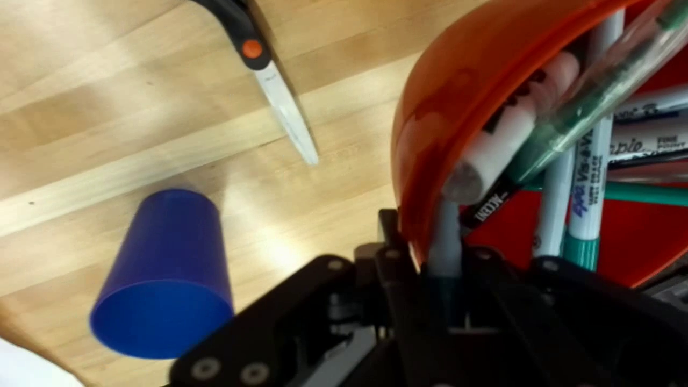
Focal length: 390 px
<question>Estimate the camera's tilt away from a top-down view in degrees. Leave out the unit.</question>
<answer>41</answer>
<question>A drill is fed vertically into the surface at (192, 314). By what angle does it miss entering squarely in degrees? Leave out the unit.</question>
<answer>81</answer>
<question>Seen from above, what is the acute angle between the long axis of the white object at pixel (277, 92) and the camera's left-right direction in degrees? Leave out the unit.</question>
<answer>71</answer>
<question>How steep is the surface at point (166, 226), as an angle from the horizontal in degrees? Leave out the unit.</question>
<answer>82</answer>
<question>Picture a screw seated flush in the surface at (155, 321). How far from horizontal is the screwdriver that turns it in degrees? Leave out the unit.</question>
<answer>7</answer>
